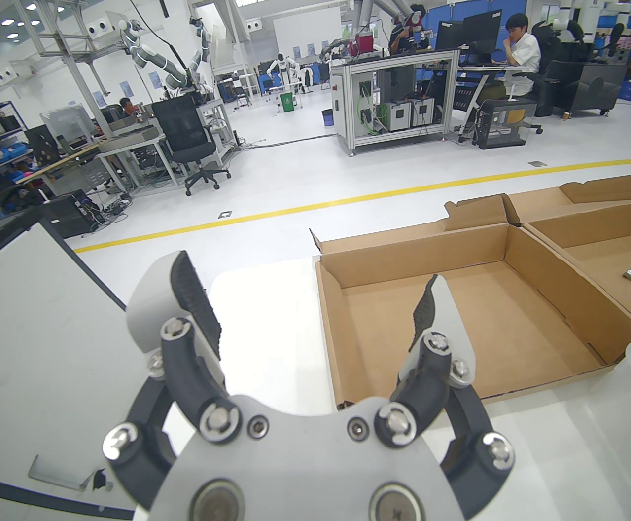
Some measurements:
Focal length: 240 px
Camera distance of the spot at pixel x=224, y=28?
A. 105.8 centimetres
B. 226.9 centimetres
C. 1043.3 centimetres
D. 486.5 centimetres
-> D.
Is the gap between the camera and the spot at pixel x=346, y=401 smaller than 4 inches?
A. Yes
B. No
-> B.
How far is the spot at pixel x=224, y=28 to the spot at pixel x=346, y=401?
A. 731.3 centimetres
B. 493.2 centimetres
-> A.
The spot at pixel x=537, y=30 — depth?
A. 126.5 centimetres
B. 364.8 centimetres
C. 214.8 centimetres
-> C.
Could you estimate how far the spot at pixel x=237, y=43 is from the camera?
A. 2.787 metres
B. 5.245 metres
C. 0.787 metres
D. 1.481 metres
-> B.
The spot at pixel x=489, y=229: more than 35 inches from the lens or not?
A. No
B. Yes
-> A.
